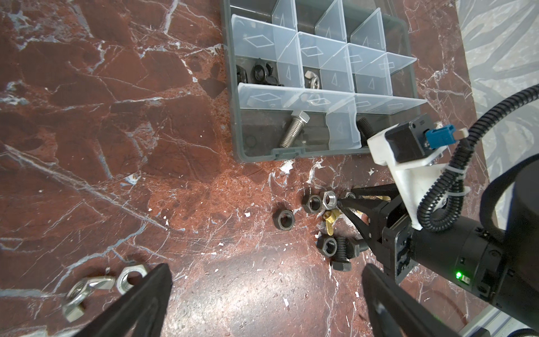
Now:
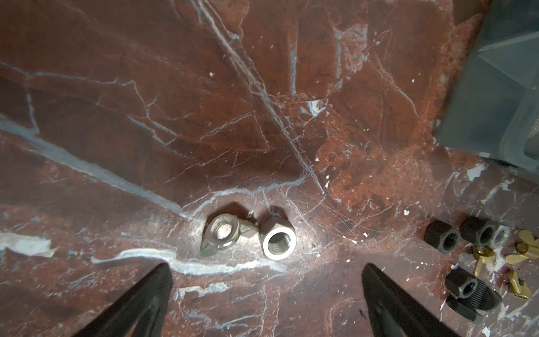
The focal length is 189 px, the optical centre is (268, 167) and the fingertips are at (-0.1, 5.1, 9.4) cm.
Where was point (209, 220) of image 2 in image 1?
[71, 290]
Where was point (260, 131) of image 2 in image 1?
[93, 210]
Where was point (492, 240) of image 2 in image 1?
[324, 204]
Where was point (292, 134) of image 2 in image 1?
[121, 202]
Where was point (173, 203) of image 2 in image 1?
[33, 290]
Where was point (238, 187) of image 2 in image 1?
[89, 254]
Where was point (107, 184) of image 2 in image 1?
out of view
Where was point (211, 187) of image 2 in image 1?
[65, 263]
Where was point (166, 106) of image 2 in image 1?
[8, 224]
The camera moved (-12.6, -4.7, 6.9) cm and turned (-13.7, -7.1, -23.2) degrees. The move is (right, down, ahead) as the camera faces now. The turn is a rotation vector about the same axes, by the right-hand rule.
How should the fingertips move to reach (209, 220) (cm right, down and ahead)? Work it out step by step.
Match in image 1: (71, 290)
Lens distortion: small
With the camera's turn undone = (71, 290) rotated by (13.7, 7.1, 23.2) degrees = (107, 160)
Disparity in x = 107 - 209 = -102 px
Pixels from centre = 107 - 268 = -161 px
Depth = (focal length · move right - pixels from centre · move ahead) / disparity = (189 · (-12.6) - (-161) · 6.9) / (-102) = (-2381.4 - (-1110.9)) / (-102) = -1270.5 / (-102) = 12.5 cm
Right of the camera ≈ -3.9 cm
Down from the camera ≈ 3.3 cm
From the fingertips = (right, down, depth) - fingertips = (-3.9, 3.3, 12.5) - (-0.1, 5.1, 9.4) = (-3.8, -1.8, 3.1) cm
Is that point where the fingertips would close? no
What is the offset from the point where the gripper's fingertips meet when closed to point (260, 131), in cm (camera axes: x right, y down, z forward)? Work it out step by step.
Match in image 1: (93, 210)
Lens distortion: small
With the camera's turn undone = (93, 210) rotated by (13.7, 7.1, 23.2) degrees = (135, 102)
Disparity in x = 135 - 260 = -125 px
Pixels from centre = 135 - 268 = -133 px
Depth = (focal length · move right - pixels from centre · move ahead) / disparity = (189 · (-12.6) - (-133) · 6.9) / (-125) = (-2381.4 - (-917.7)) / (-125) = -1463.7 / (-125) = 11.7 cm
Right of the camera = (x - centre x) · depth / focal length = (260 - 268) · 11.7 / 189 = -0.5 cm
Down from the camera = (y - centre y) · depth / focal length = (131 - 167) · 11.7 / 189 = -2.2 cm
From the fingertips = (right, down, depth) - fingertips = (-0.5, -2.2, 11.7) - (-0.1, 5.1, 9.4) = (-0.4, -7.3, 2.3) cm
Is that point where the fingertips would close? no
